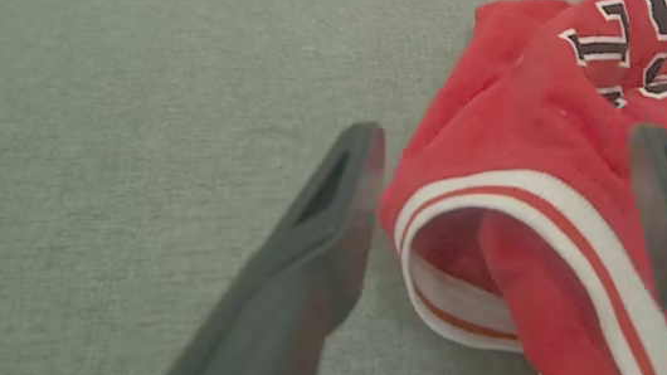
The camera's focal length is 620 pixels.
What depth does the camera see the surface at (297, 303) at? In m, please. That's 0.078 m.
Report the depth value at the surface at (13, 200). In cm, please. Close to 22.4 cm.
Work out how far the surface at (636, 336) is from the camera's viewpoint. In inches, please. About 5.2 in.
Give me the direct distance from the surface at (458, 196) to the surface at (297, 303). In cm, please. It comes to 8.2 cm.
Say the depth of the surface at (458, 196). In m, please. Approximately 0.151 m.
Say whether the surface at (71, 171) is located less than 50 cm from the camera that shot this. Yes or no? Yes
